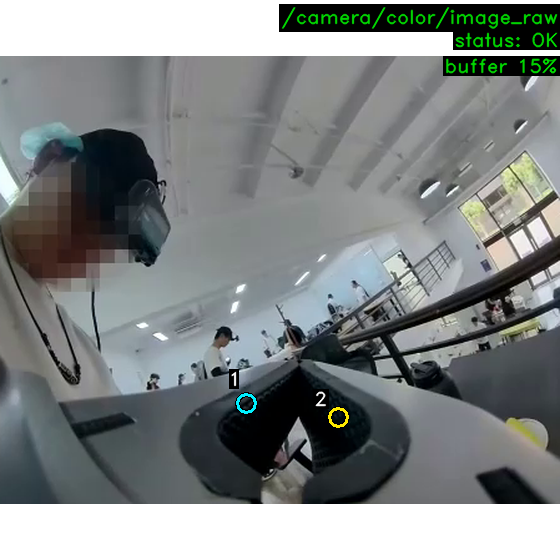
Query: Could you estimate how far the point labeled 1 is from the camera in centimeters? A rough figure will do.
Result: 6 cm
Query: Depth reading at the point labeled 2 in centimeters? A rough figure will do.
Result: 6 cm
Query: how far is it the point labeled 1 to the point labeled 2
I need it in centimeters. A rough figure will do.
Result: 4 cm
